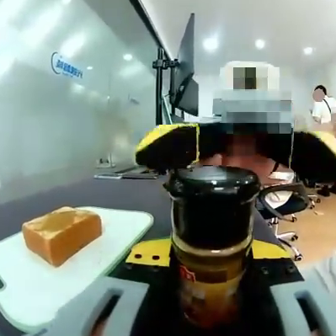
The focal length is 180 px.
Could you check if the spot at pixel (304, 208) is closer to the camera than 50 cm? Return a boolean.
False
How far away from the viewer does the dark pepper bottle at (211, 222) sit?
6.5 cm.
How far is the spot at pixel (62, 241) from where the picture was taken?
16.5 cm.
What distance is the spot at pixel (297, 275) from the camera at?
5.3 cm.
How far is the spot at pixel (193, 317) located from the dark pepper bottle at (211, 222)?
6.5 cm.
